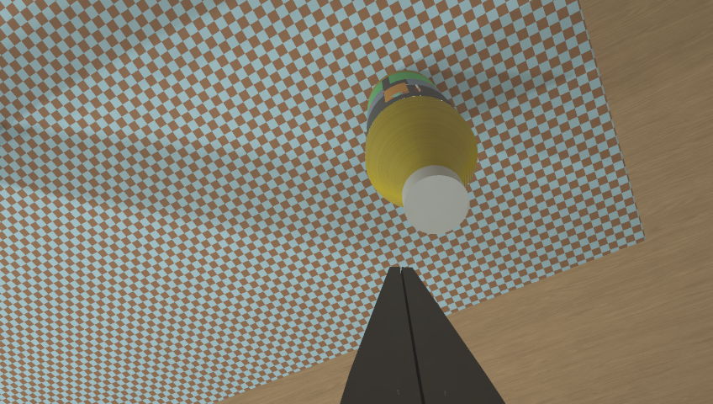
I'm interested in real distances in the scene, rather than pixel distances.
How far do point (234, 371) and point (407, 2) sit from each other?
0.48 m

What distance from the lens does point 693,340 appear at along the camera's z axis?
1.41 metres

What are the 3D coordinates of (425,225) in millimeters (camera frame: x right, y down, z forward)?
(32, 11, 191)

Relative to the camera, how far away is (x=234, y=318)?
0.50 m

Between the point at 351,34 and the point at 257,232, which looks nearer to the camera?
the point at 351,34

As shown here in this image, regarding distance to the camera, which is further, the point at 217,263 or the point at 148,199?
the point at 217,263

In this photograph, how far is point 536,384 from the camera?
4.978 ft

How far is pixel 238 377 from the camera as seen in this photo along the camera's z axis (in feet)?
1.78

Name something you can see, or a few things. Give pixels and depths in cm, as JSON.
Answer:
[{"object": "bottle", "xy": [419, 151], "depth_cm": 20.9}]

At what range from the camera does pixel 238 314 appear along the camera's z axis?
19.59 inches

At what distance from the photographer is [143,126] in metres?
0.40

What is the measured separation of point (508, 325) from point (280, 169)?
1.25 m

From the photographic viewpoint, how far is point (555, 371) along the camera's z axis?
148.8 centimetres

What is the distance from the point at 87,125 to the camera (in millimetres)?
404

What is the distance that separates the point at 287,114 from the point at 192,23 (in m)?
0.11

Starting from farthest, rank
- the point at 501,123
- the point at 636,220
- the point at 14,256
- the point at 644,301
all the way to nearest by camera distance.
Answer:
the point at 644,301 → the point at 14,256 → the point at 636,220 → the point at 501,123

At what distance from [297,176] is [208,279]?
0.564ft

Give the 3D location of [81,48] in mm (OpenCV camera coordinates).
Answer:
(-252, -141, 374)
